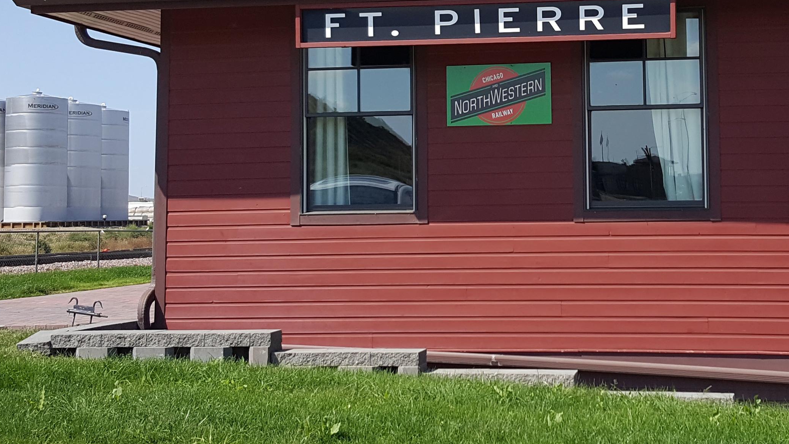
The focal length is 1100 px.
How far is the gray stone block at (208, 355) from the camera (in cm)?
914.8
